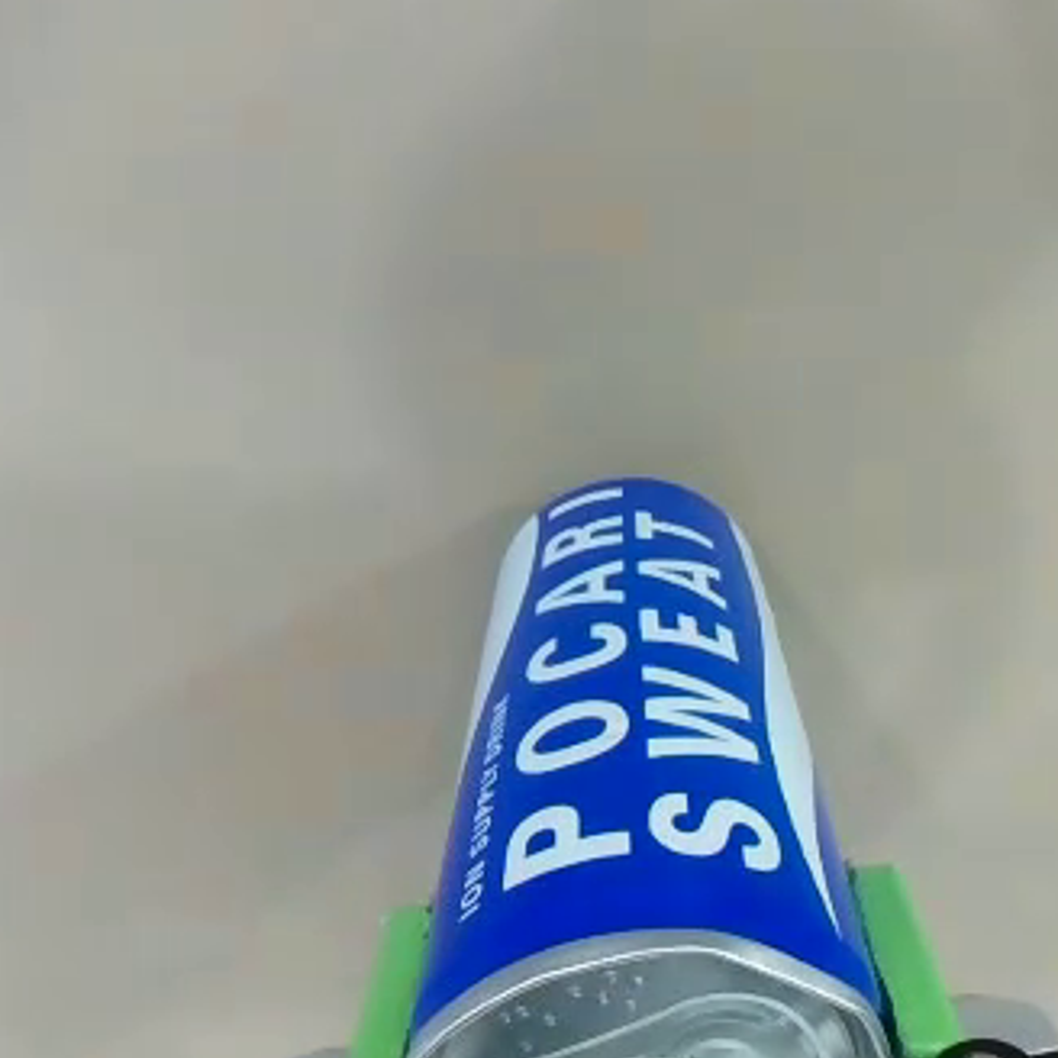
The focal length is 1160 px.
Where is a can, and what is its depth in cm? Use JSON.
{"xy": [649, 1049], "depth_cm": 10.9}
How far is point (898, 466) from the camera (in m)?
0.23
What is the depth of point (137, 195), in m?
0.20
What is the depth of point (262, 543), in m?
0.23
